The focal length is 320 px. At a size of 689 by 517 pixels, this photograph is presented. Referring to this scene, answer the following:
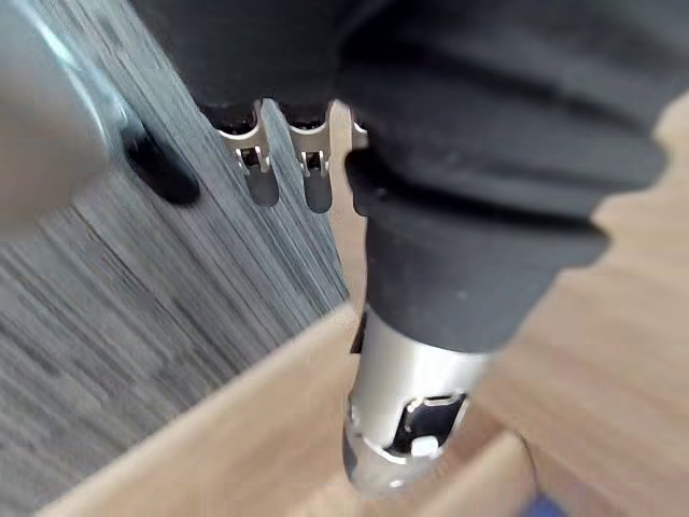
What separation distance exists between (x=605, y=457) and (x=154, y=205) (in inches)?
25.15

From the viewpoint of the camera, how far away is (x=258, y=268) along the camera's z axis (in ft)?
2.07

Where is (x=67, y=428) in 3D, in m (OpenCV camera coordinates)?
(-0.490, 0.271, 0.552)

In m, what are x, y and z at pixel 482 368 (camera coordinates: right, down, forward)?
(0.039, 0.030, 0.100)

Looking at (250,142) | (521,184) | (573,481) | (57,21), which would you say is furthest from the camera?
(57,21)

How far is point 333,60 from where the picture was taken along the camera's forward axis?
6.4 cm

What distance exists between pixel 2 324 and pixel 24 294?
5.5cm

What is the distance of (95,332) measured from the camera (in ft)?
1.76

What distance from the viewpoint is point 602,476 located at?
0.859 feet

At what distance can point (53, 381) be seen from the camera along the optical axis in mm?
527

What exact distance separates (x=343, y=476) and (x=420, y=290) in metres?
0.83

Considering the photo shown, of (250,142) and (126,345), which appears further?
(126,345)

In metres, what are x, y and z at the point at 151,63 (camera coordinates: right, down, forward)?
(-0.306, -0.308, 0.489)

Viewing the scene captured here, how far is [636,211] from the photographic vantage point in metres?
0.17

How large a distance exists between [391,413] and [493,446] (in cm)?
33.3

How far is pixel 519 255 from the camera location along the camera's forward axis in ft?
0.22

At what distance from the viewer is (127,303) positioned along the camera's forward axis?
0.55 m

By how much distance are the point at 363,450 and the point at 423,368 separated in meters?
0.05

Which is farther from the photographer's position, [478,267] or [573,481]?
[573,481]

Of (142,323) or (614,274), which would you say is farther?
(142,323)

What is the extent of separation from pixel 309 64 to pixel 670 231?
187 millimetres

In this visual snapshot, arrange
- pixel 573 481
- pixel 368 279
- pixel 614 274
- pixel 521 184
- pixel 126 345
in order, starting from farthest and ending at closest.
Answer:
1. pixel 126 345
2. pixel 573 481
3. pixel 614 274
4. pixel 368 279
5. pixel 521 184

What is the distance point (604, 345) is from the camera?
0.21 m
